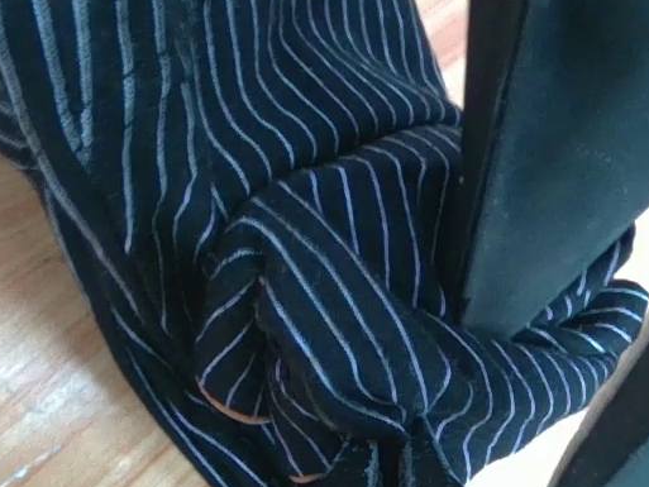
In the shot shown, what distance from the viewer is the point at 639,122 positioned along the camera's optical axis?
0.120 metres

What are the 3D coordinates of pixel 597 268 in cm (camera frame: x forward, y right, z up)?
(15.1, 5.1, -0.5)

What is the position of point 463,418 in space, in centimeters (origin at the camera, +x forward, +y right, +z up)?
(12.9, 2.2, -2.8)

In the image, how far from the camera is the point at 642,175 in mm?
129

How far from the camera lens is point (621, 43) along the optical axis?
0.108m

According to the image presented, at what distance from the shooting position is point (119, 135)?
0.410 feet

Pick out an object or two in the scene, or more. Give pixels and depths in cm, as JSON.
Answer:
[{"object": "underwear", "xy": [297, 228], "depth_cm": 12.6}]

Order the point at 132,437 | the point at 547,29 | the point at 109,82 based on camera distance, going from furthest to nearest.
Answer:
the point at 132,437
the point at 109,82
the point at 547,29

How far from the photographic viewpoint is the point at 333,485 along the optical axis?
10.6cm

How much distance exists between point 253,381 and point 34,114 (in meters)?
0.050

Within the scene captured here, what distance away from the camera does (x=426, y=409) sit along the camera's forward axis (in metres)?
0.123

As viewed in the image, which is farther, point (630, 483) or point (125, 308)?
point (125, 308)

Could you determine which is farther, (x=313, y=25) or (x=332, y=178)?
(x=313, y=25)

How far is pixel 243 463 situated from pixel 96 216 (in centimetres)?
5.1

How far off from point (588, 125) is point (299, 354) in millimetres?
53

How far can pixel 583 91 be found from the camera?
11.2 cm

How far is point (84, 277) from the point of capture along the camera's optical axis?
0.135 m
